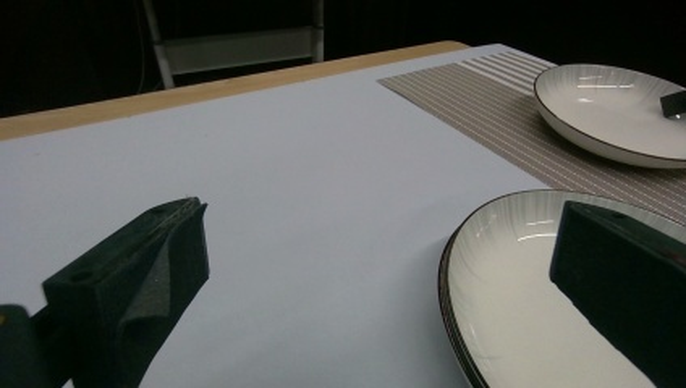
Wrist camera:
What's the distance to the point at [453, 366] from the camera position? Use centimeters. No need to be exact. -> 18 centimeters
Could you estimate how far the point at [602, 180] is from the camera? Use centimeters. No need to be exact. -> 31 centimeters
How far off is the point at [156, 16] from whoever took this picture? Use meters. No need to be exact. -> 1.36 meters
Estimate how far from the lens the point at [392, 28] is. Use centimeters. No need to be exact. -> 164 centimeters
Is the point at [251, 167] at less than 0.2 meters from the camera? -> No
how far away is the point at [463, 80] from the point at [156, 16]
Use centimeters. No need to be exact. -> 137 centimeters
